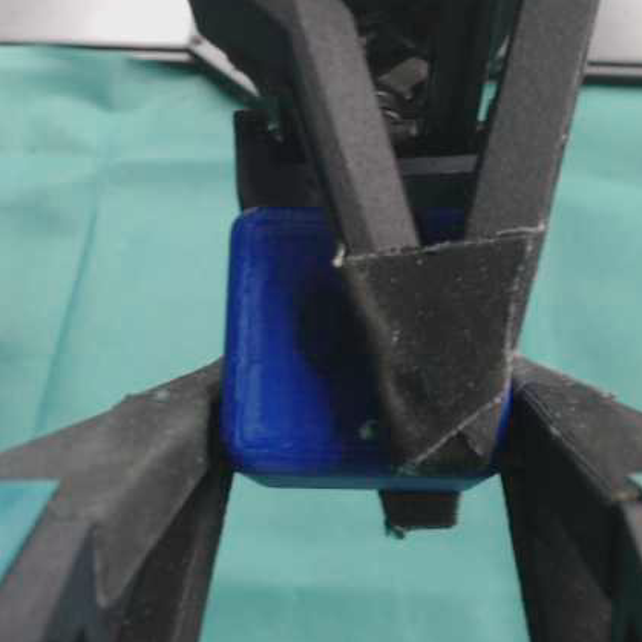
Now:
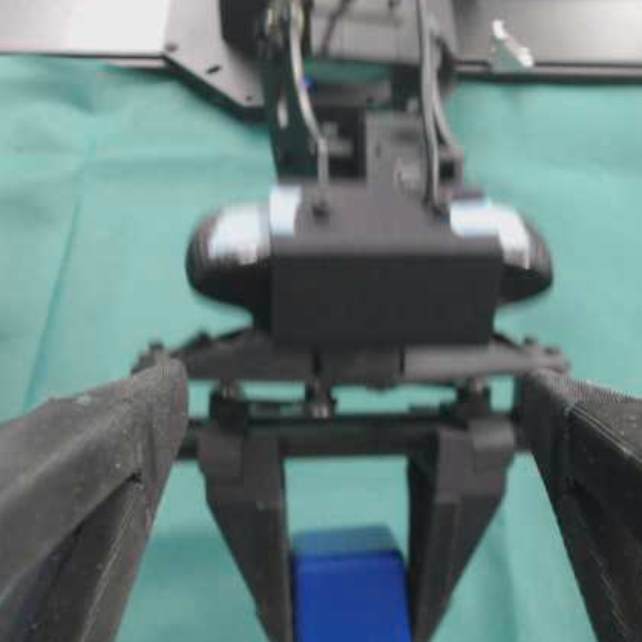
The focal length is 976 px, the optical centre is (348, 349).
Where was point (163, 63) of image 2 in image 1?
[187, 57]
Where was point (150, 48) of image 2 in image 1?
[175, 40]
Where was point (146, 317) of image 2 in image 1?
[164, 340]
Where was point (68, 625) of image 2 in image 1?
on the gripper
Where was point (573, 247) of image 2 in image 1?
[623, 269]
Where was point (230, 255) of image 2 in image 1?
moved
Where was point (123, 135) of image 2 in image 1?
[144, 136]
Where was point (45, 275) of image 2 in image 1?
[58, 290]
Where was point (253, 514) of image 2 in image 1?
moved
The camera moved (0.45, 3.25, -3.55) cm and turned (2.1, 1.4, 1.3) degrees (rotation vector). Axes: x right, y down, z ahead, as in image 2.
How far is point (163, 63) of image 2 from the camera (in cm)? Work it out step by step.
Match in image 1: (187, 57)
Lens distortion: small
Corrected for the turn = (187, 57) rotated by (-2.1, -1.4, -1.3) degrees = (158, 98)
Disparity in y = 98 − 63 = 35 px
Pixels from centre = 98 − 349 = -251 px
Depth = (focal length × move down − pixels from centre × move ahead) / disparity = (976 × 3.25 − (-251) × (-3.55)) / 35 = (3172 − 891.05) / 35 = 2280.95 / 35 = 65.2 cm
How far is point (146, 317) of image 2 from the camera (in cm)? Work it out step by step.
Match in image 1: (164, 340)
Lens distortion: small
Corrected for the turn = (164, 340) rotated by (-2.1, -1.4, -1.3) degrees = (139, 380)
Disparity in y = 380 − 317 = 63 px
Pixels from centre = 380 − 349 = 31 px
Depth = (focal length × move down − pixels from centre × move ahead) / disparity = (976 × 3.25 − 31 × (-3.55)) / 63 = (3172 − (-110.05)) / 63 = 3282.05 / 63 = 52.1 cm
